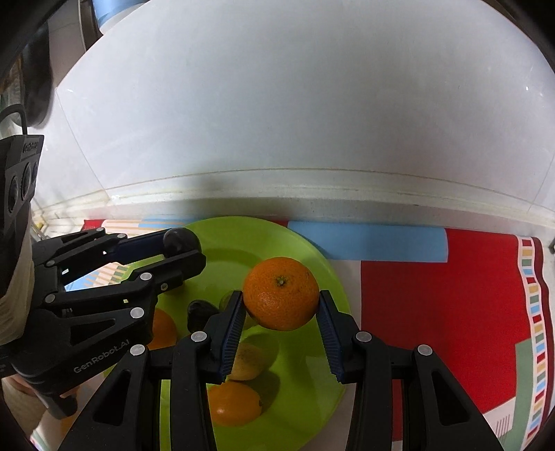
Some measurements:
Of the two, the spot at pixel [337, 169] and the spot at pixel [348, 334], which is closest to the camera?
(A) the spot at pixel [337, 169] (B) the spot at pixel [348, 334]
B

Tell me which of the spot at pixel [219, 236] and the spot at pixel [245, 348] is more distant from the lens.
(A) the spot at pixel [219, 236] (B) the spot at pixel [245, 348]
A

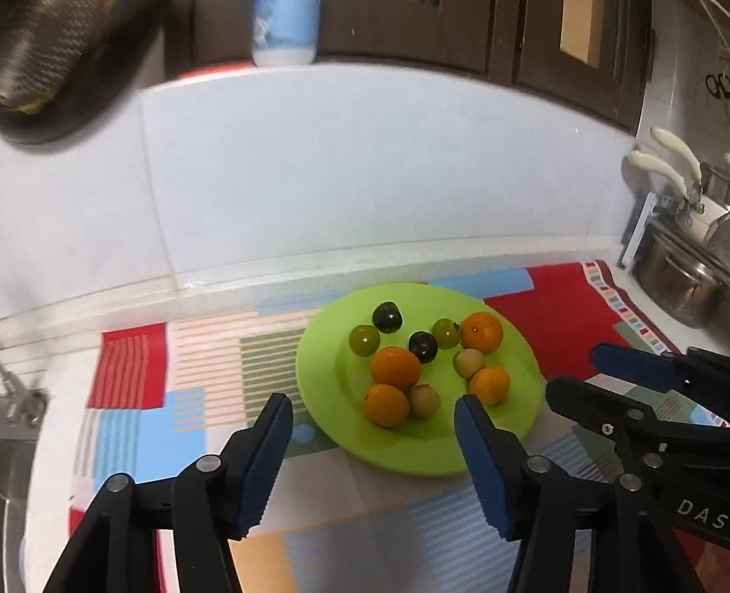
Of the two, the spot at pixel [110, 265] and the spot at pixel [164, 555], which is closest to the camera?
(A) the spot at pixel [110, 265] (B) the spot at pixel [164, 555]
B

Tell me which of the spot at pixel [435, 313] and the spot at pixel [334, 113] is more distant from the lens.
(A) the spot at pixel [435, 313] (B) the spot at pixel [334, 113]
A

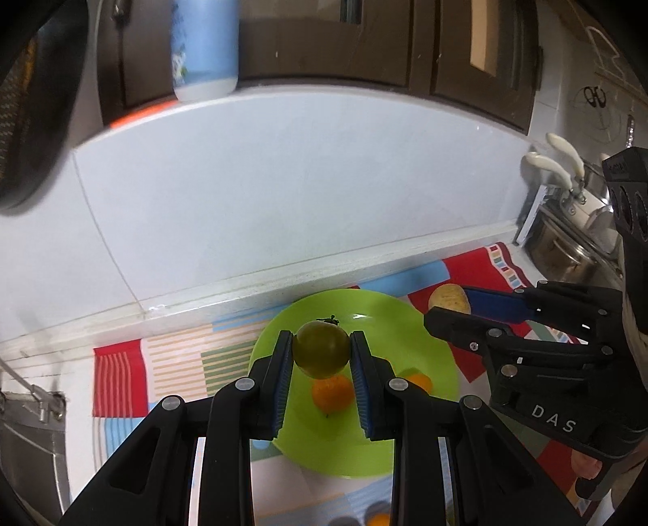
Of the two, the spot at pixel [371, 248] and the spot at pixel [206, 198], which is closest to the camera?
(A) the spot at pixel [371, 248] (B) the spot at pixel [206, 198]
B

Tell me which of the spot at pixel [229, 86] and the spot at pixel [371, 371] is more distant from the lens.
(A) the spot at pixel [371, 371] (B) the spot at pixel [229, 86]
B

